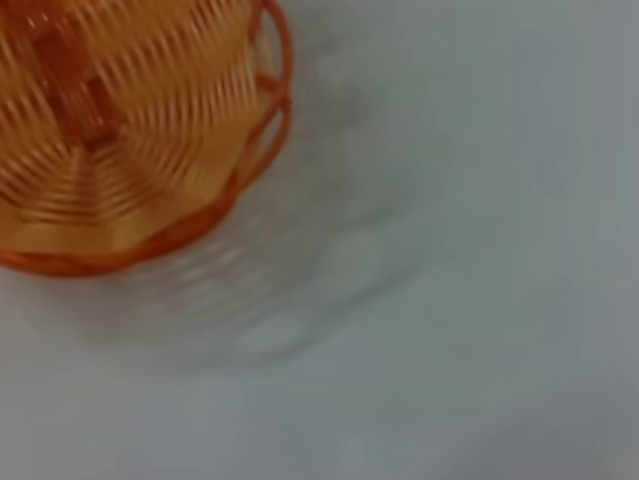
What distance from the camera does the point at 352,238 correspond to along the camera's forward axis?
28.6 cm

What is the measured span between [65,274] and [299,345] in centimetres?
6.6

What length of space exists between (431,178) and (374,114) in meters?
0.027

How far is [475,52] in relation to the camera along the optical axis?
0.315 meters

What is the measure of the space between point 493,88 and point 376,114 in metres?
0.039

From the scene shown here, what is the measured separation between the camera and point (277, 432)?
0.262 m

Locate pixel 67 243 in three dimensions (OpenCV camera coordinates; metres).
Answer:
(-0.067, 0.001, 0.261)

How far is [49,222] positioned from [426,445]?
4.65 inches

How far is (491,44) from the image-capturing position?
0.317 meters

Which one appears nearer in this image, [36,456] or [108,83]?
[36,456]

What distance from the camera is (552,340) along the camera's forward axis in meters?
0.277

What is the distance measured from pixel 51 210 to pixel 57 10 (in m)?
0.071

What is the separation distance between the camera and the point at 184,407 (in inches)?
10.36

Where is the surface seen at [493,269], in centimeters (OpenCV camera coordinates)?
(5.0, 0.8, 28.5)

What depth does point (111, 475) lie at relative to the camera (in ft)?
0.835

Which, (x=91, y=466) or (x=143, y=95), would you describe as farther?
(x=143, y=95)

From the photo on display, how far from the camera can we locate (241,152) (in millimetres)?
258

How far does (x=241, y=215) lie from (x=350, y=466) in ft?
0.256

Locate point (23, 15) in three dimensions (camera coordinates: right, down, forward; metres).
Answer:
(-0.091, -0.069, 0.301)

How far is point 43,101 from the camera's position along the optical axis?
0.288 meters
